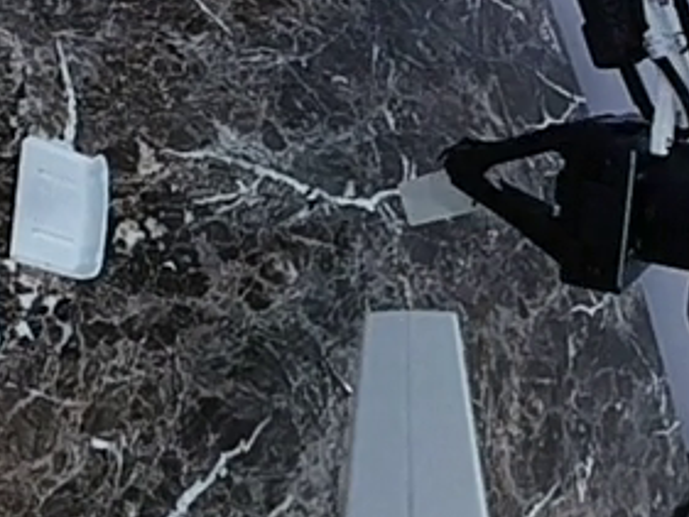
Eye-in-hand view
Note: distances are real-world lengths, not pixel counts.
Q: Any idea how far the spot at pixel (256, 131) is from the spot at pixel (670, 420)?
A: around 56.8 cm
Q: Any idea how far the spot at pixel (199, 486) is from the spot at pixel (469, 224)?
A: around 28.9 cm
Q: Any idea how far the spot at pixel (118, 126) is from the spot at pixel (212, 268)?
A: around 7.1 cm
